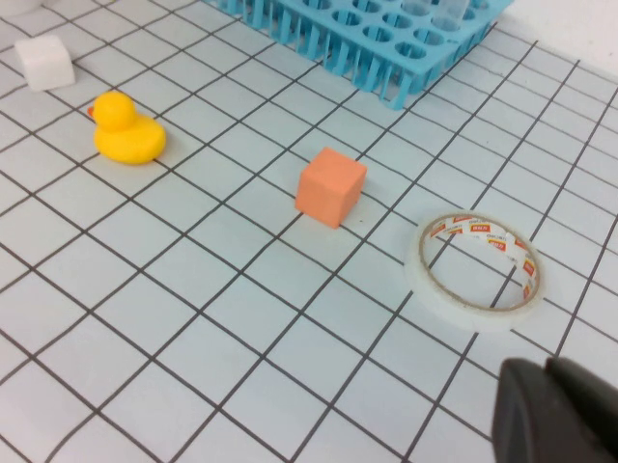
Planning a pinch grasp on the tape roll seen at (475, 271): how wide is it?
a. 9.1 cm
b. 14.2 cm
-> a.
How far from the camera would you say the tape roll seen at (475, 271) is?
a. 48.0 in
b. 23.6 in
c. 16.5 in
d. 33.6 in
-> c.
